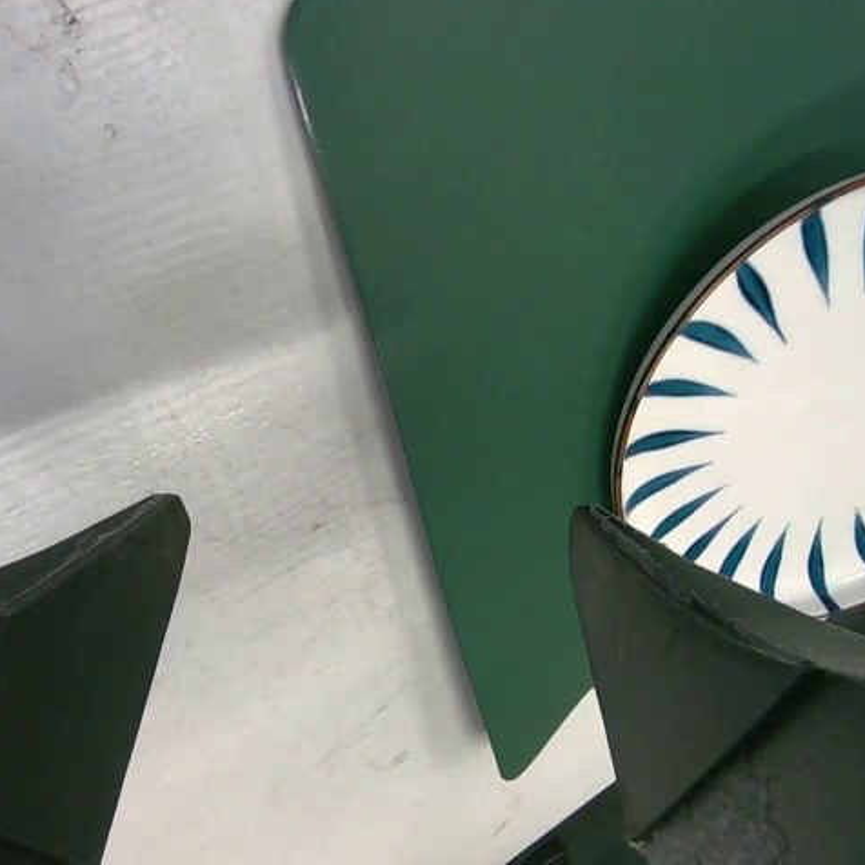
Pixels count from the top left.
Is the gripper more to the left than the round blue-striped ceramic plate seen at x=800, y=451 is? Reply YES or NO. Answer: YES.
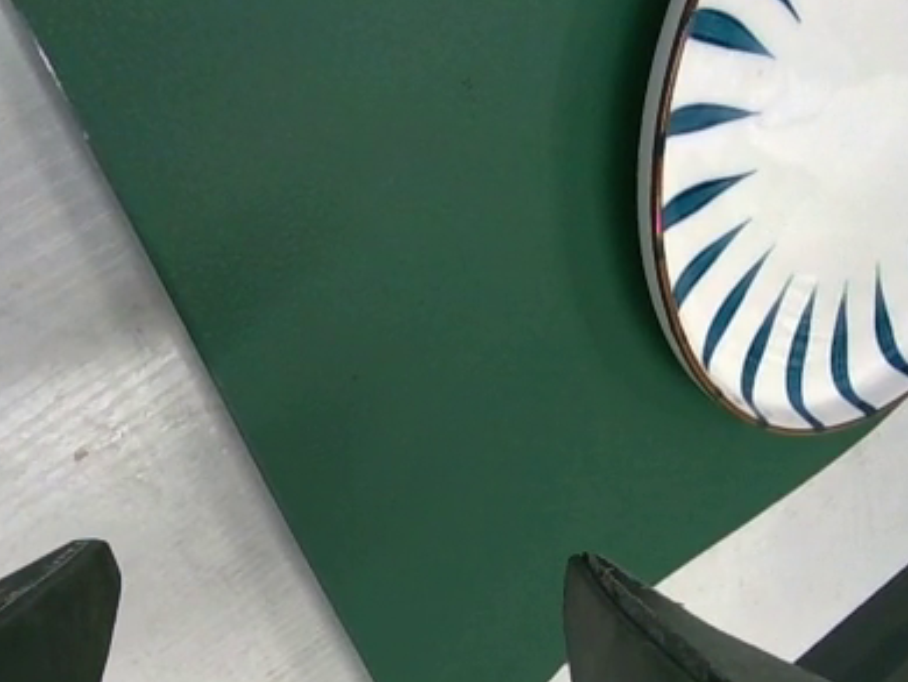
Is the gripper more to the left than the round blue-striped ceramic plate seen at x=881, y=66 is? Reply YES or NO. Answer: YES.
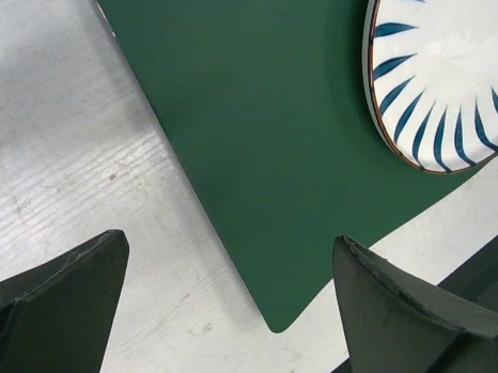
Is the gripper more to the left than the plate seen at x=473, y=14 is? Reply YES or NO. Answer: YES.
